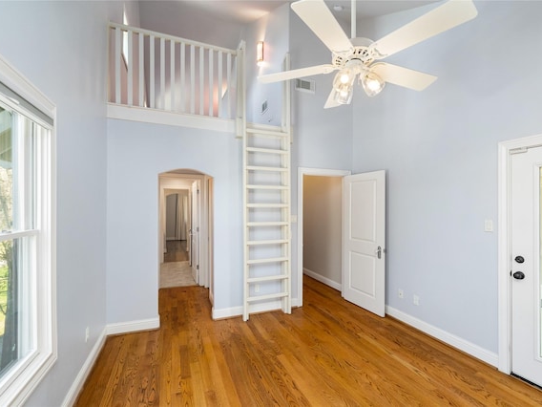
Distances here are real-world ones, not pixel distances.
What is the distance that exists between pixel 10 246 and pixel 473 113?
3744 millimetres

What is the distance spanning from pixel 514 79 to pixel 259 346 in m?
3.52

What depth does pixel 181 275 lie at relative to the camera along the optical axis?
577cm

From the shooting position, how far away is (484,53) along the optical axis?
253cm

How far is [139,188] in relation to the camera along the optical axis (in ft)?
10.6

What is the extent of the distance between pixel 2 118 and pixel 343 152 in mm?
3769

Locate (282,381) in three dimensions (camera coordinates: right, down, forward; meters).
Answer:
(0.10, 1.52, 2.28)

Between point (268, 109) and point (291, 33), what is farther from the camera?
point (268, 109)

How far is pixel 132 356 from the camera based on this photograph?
8.78 ft

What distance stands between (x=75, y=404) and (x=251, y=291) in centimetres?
210

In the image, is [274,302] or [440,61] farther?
[274,302]

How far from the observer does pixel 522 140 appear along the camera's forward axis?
2.24 m

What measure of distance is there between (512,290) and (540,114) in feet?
5.05

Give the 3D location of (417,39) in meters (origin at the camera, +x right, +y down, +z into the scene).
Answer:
(0.89, -0.99, 1.60)

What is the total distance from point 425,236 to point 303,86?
2631 mm

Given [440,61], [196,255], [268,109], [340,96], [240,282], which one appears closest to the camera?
[340,96]

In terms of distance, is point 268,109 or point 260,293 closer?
point 260,293

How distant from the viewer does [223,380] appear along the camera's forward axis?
230cm

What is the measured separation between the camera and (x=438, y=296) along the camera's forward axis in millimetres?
2974

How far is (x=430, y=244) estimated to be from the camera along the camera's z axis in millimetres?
3077

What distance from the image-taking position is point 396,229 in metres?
3.53

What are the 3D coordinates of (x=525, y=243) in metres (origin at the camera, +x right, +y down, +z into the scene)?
(2.23, 0.35, 2.27)

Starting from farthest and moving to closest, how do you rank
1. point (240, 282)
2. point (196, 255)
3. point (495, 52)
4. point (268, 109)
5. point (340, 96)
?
point (196, 255) → point (268, 109) → point (240, 282) → point (495, 52) → point (340, 96)
